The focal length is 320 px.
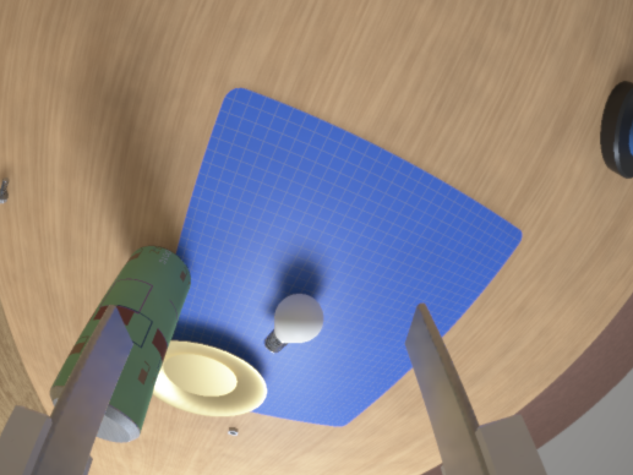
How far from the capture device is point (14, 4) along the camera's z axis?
0.336 ft

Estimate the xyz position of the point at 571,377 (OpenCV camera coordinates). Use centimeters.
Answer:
(203.4, 108.7, 175.9)

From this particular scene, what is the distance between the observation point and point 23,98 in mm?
142

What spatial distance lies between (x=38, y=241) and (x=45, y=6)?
0.197m

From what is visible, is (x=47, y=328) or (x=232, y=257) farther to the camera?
(x=47, y=328)

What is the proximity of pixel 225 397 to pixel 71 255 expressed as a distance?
0.723ft

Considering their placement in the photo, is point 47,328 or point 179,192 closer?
point 179,192

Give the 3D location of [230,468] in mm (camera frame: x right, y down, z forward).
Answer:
(-150, 434, 467)

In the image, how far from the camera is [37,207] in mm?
187

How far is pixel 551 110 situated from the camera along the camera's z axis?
181 millimetres

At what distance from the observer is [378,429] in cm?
39.3

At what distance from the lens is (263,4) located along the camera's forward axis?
0.464ft

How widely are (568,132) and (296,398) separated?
37.5 centimetres

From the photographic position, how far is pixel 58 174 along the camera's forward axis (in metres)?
0.176

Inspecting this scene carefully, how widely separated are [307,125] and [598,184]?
279 millimetres

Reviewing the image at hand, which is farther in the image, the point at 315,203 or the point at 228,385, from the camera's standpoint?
the point at 228,385

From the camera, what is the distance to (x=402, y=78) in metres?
0.170
